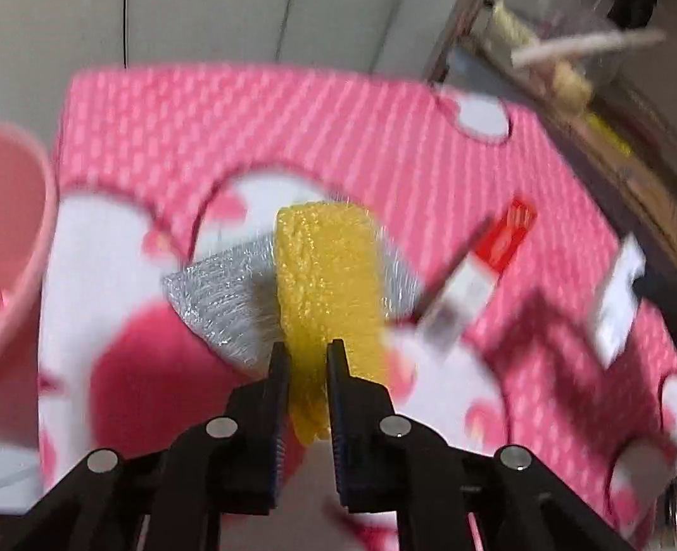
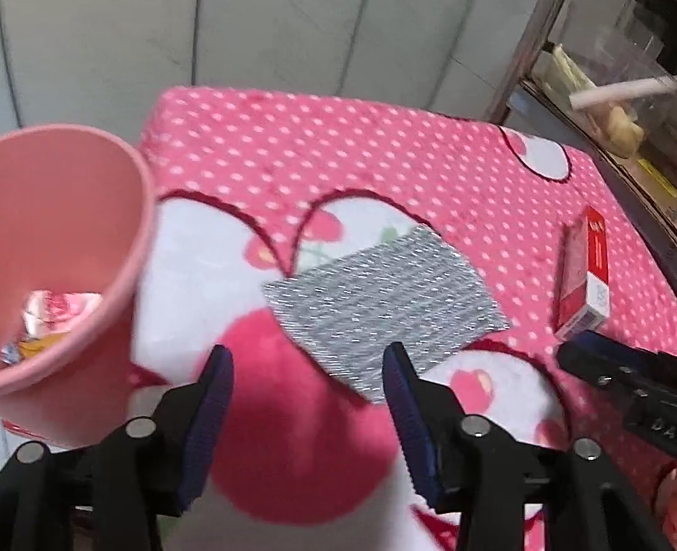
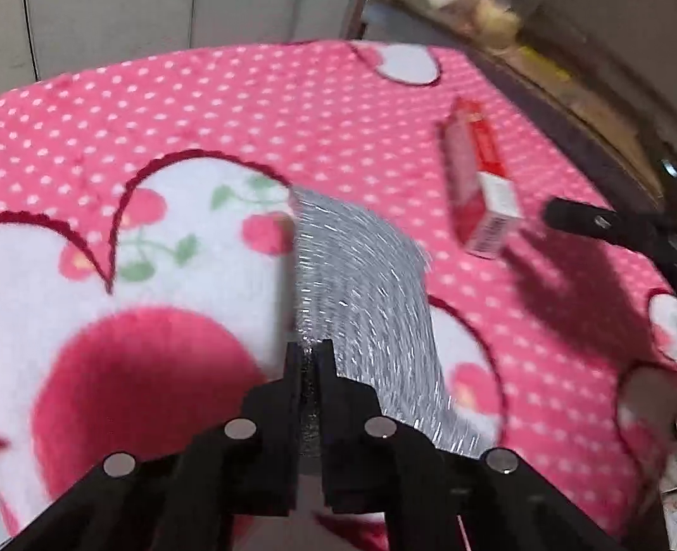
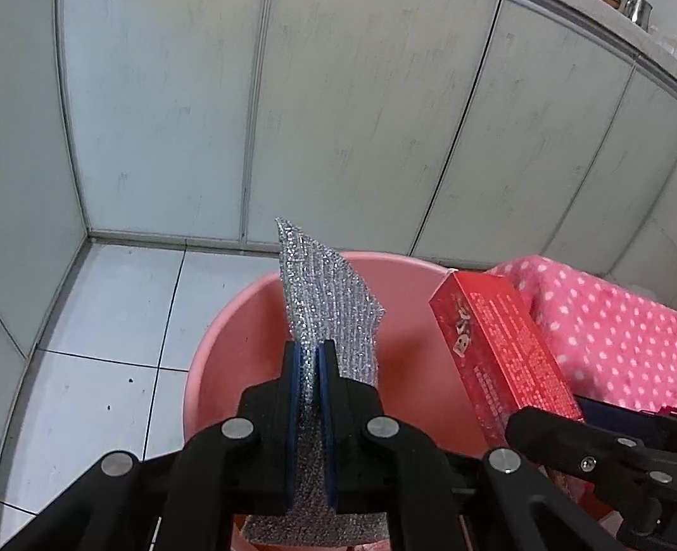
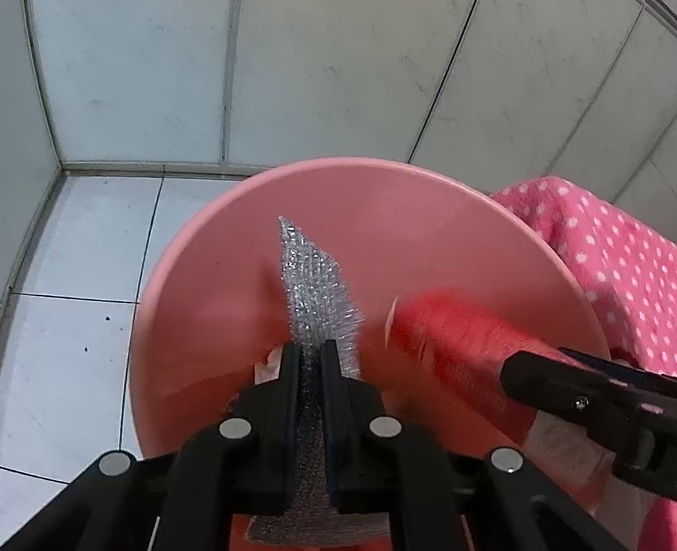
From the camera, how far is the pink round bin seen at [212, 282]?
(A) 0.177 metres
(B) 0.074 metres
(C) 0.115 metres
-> (A) 0.177 metres
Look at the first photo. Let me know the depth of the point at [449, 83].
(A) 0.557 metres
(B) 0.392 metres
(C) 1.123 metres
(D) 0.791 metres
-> (A) 0.557 metres
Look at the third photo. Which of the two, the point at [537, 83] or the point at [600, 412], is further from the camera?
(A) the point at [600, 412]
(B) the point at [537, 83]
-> (B) the point at [537, 83]
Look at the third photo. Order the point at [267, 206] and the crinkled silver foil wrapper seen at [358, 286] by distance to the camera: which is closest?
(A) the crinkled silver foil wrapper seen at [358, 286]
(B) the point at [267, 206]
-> (A) the crinkled silver foil wrapper seen at [358, 286]
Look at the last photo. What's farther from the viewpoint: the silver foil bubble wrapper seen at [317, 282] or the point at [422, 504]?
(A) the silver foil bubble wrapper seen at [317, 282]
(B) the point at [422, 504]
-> (A) the silver foil bubble wrapper seen at [317, 282]
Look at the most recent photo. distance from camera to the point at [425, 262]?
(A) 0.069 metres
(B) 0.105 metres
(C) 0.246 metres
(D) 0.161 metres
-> (C) 0.246 metres
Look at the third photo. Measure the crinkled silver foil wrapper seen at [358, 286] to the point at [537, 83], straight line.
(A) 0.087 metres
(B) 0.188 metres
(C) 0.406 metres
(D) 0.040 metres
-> (C) 0.406 metres
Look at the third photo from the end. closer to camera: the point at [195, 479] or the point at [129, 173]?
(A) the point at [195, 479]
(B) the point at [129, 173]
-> (A) the point at [195, 479]
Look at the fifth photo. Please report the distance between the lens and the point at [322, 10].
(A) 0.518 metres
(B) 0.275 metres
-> (A) 0.518 metres
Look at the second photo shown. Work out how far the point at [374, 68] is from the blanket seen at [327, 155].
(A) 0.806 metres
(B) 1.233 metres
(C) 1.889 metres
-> (A) 0.806 metres
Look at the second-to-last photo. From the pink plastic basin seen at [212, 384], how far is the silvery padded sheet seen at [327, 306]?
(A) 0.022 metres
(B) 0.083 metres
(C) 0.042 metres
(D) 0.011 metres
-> (B) 0.083 metres
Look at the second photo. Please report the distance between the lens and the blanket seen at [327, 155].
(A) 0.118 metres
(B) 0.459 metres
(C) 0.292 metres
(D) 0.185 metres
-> (C) 0.292 metres
